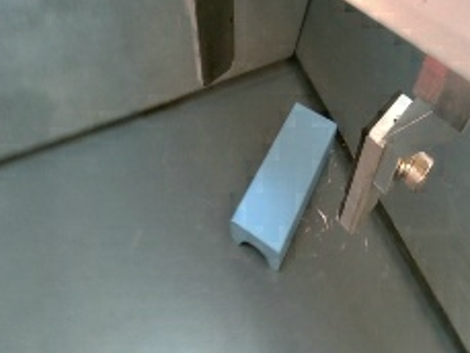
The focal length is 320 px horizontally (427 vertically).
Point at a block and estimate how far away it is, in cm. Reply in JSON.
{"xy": [271, 210], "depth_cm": 22.3}
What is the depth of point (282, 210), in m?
0.223
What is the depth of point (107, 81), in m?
0.271
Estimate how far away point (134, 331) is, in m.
0.209
